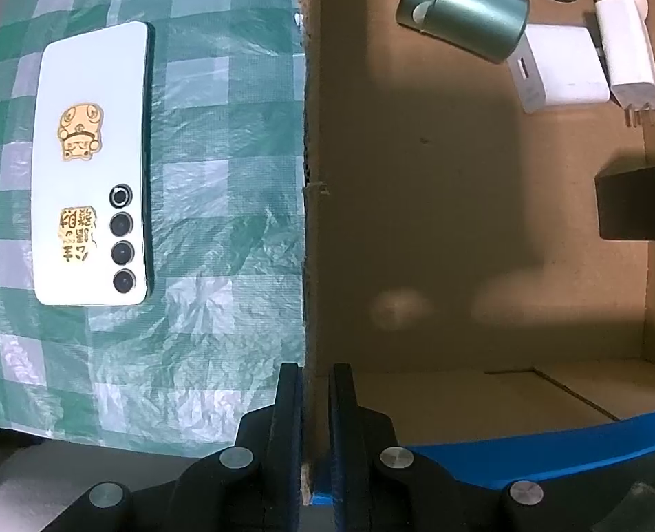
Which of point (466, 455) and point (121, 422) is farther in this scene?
point (121, 422)

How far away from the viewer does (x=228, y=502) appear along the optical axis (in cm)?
7.1

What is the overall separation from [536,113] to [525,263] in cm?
8.7

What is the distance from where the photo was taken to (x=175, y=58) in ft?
0.665

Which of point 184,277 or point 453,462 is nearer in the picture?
point 453,462

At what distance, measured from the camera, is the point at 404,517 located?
6.9 centimetres

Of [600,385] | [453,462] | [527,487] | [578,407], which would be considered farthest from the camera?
[600,385]

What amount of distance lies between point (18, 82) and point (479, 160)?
28.5 cm

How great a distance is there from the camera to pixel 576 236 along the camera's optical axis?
217mm

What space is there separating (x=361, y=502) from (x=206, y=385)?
0.159m

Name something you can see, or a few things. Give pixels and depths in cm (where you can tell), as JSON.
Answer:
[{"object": "open cardboard box", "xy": [316, 146]}, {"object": "white phone", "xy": [95, 164], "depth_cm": 19.9}, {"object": "black adapter", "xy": [654, 203], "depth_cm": 16.4}, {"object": "green metal tin", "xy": [465, 7], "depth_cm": 17.1}]

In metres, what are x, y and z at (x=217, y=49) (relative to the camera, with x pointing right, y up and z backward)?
(-0.059, 0.118, -0.204)

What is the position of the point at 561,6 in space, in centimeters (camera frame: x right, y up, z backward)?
(15.8, 17.1, -20.9)

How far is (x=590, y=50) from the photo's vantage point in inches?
7.23

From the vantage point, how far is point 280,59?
20.6cm

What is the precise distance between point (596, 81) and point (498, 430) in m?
0.190

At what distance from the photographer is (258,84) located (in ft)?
0.677

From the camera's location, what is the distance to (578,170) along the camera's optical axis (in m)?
0.215
